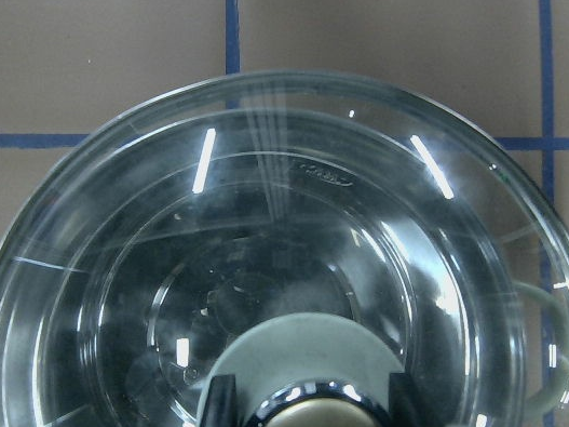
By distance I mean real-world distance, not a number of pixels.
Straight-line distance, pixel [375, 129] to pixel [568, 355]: 5 inches.
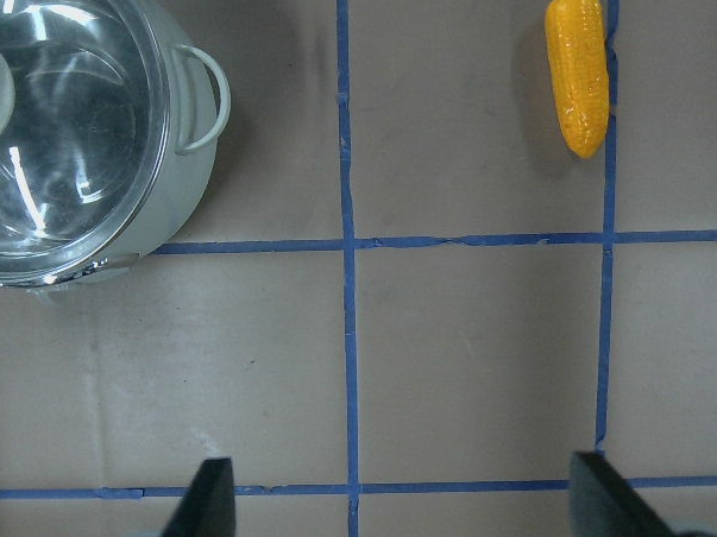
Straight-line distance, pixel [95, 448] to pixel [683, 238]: 23 inches.
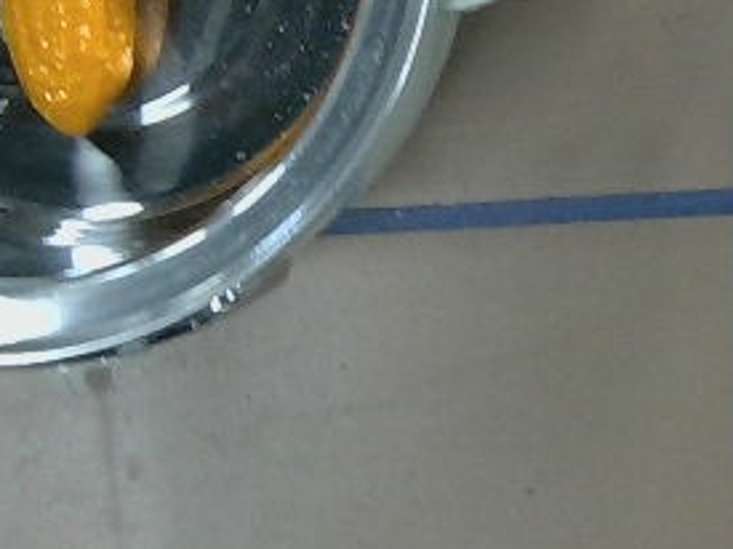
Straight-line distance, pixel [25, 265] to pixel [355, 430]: 6 inches.
